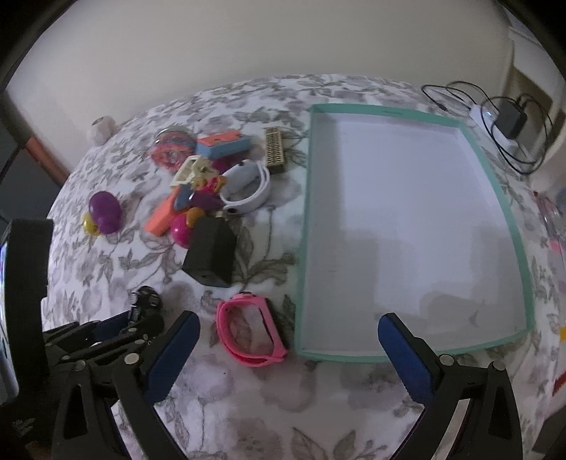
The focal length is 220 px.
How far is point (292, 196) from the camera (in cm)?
22.4
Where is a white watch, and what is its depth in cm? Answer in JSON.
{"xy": [246, 171], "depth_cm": 22.3}
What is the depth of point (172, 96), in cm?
47.1
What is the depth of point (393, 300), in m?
0.161
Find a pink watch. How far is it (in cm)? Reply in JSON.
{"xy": [242, 299], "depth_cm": 17.1}
